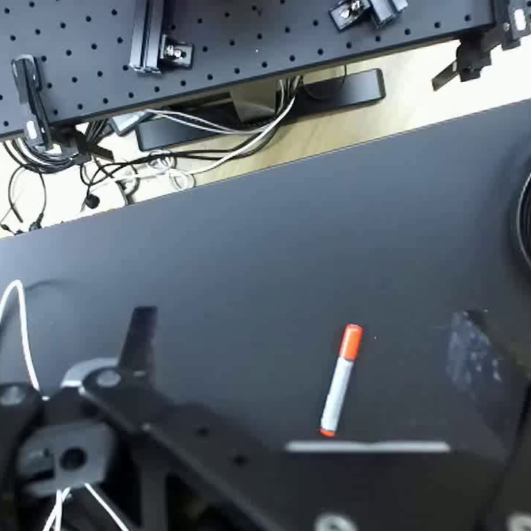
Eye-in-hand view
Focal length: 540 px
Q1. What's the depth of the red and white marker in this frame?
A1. 60.1 centimetres

